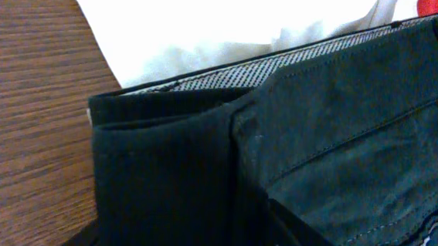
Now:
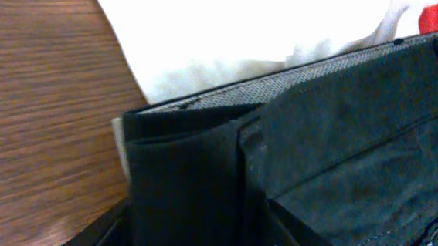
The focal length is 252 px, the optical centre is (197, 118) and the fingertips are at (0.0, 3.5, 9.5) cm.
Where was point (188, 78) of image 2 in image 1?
[166, 64]
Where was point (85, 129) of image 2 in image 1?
[54, 118]
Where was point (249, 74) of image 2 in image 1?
[231, 59]
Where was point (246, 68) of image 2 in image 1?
[229, 53]
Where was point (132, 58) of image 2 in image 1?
[103, 41]
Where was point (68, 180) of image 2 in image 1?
[31, 174]
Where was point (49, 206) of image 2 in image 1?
[8, 203]
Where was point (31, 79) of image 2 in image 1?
out of view
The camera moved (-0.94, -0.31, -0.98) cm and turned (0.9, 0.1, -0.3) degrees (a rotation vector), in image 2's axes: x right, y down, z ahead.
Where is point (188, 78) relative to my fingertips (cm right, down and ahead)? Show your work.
Same point in image 1: (166, 64)
Lens distortion: small
Corrected for the turn = (166, 64) rotated by (-0.9, -0.1, 0.3) degrees = (166, 68)
Parallax in x = 166 - 188 = -22 px
Pixels from centre = 166 - 197 = -31 px
Depth = (focal length * move right - pixels from centre * move ahead) / parallax = (252 * (-0.94) - (-31) * (-0.98)) / (-22) = (-236.88 - 30.38) / (-22) = -267.26 / (-22) = 12.1 cm
Right of the camera = (x - centre x) * depth / focal length = (188 - 197) * 12.1 / 252 = -0.4 cm
Down from the camera = (y - centre y) * depth / focal length = (78 - 118) * 12.1 / 252 = -1.9 cm
From the fingertips = (right, down, depth) - fingertips = (-0.4, -1.9, 12.1) - (0.0, 3.5, 9.5) = (-0.4, -5.4, 2.6) cm
Between the fingers? no
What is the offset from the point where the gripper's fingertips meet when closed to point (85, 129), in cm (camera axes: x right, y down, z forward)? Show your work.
Same point in image 1: (54, 118)
Lens distortion: small
Corrected for the turn = (54, 118) rotated by (-0.9, -0.1, 0.3) degrees = (53, 121)
Parallax in x = 53 - 85 = -32 px
Pixels from centre = 53 - 197 = -144 px
Depth = (focal length * move right - pixels from centre * move ahead) / parallax = (252 * (-0.94) - (-144) * (-0.98)) / (-32) = (-236.88 - 141.12) / (-32) = -378 / (-32) = 11.8 cm
Right of the camera = (x - centre x) * depth / focal length = (85 - 197) * 11.8 / 252 = -5.2 cm
Down from the camera = (y - centre y) * depth / focal length = (129 - 118) * 11.8 / 252 = 0.5 cm
From the fingertips = (right, down, depth) - fingertips = (-5.2, 0.5, 11.8) - (0.0, 3.5, 9.5) = (-5.2, -3.0, 2.3) cm
Between the fingers? no
